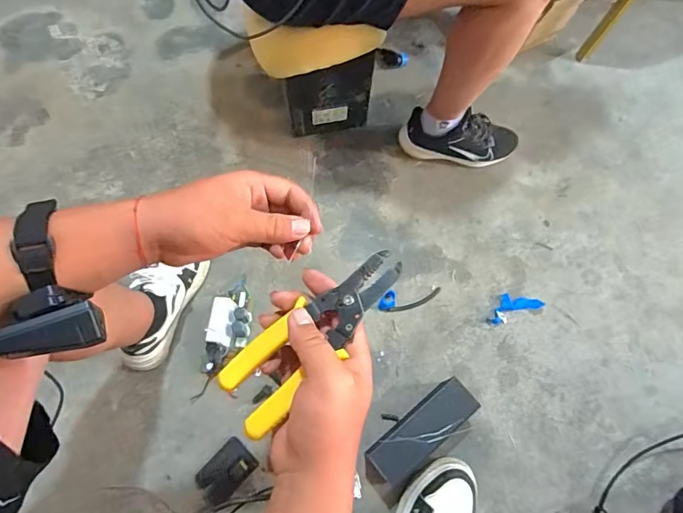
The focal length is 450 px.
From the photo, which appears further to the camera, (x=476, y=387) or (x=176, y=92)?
(x=176, y=92)

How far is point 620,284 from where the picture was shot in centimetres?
96.1

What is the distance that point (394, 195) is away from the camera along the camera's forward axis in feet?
3.38

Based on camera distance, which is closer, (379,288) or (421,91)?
(379,288)

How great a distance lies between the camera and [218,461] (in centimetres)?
81.0

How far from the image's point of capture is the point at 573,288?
0.96 meters

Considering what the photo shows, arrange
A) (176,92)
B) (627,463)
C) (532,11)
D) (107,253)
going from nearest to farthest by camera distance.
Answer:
(107,253) < (532,11) < (627,463) < (176,92)

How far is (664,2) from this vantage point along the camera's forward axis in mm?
1259

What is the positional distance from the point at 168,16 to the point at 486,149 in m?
0.91

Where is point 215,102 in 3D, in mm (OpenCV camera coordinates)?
(-308, -376, 1101)

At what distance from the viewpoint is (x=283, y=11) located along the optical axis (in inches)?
28.67

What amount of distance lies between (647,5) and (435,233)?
92.8 centimetres

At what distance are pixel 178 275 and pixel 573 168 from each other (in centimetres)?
90.3

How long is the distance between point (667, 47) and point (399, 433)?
1197 millimetres

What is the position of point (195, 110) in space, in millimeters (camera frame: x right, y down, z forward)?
(-356, -356, 1094)

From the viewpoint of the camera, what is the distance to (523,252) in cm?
98.3

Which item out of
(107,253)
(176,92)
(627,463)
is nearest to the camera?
(107,253)

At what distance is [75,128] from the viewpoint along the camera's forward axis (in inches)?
41.90

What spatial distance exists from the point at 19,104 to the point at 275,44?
722mm

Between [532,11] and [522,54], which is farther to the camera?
[522,54]

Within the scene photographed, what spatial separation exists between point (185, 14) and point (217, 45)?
0.16 m

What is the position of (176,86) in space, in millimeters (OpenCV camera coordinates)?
(-408, -417, 1105)

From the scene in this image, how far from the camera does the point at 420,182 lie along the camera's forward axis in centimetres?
104.2
